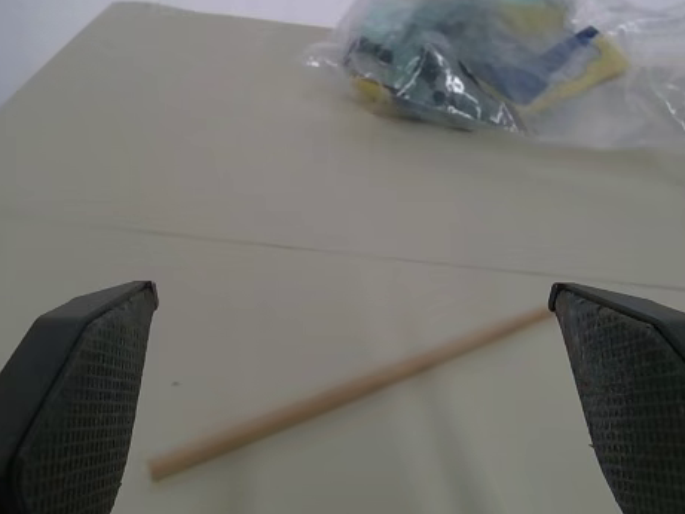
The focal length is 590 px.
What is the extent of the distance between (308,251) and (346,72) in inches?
8.82

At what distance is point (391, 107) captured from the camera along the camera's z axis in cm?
47.2

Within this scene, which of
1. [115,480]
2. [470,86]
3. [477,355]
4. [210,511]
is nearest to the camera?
[115,480]

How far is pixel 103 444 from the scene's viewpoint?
2.93 inches

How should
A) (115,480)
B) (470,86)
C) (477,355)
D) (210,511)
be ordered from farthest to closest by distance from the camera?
(470,86) → (477,355) → (210,511) → (115,480)

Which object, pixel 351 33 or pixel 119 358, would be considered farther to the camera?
pixel 351 33

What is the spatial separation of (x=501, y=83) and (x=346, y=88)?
12.2 centimetres

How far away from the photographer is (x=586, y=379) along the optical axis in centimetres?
9.6

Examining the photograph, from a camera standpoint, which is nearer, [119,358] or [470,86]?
[119,358]

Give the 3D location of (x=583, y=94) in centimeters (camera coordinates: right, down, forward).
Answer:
(19.1, -13.0, 48.2)

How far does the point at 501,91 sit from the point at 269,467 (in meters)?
0.350

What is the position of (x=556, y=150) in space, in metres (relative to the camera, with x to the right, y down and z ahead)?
(0.164, -0.082, 0.465)

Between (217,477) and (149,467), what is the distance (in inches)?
0.93

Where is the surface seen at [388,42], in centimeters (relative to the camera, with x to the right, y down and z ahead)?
(3.5, -16.9, 46.5)

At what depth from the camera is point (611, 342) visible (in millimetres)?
87

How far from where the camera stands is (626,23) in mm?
546

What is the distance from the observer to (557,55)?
0.503 meters

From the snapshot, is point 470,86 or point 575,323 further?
point 470,86

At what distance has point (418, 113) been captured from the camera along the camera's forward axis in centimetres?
46.3

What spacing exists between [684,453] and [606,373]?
19 millimetres

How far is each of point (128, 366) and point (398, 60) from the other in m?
0.418

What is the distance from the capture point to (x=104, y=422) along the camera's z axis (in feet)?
0.247

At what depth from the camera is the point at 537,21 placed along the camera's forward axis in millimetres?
527
